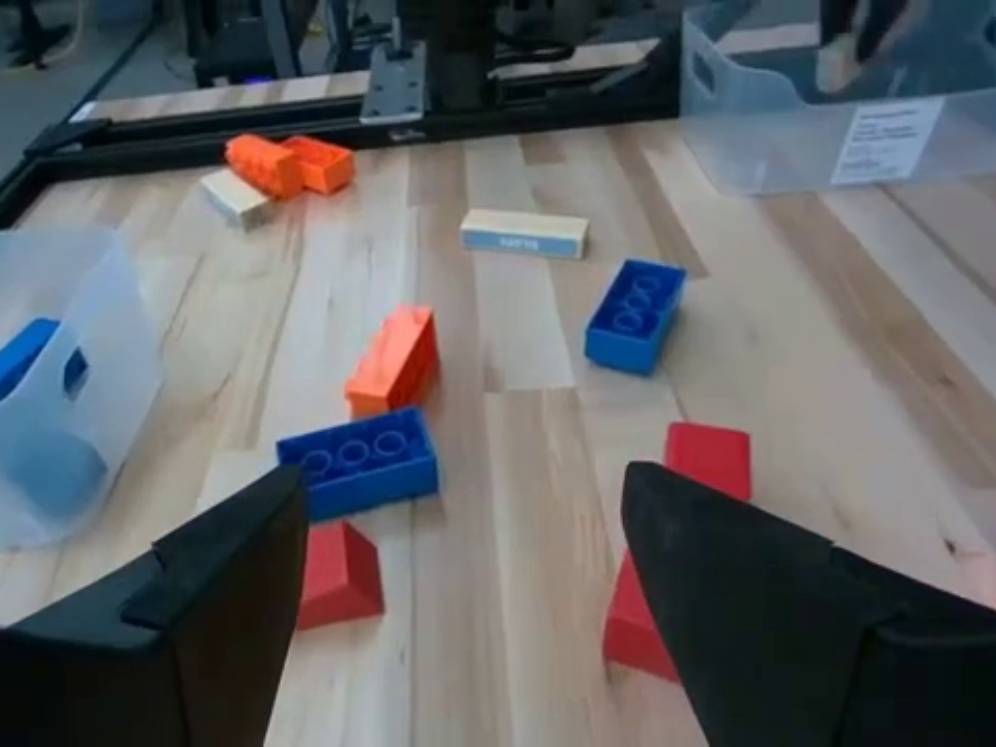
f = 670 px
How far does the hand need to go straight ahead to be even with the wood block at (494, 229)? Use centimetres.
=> 33.2 cm
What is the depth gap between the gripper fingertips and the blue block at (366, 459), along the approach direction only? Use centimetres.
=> 15.7 cm
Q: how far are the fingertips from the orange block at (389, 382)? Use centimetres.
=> 18.9 cm
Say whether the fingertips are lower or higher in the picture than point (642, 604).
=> higher
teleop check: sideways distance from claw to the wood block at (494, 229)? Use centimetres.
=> right 4.7 cm
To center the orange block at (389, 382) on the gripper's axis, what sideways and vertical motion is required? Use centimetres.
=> left 1.7 cm and down 4.7 cm
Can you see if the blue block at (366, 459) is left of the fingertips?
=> yes
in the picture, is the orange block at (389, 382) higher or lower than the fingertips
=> higher
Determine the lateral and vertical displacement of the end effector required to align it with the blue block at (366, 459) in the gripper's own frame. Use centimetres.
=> left 2.6 cm and down 7.2 cm
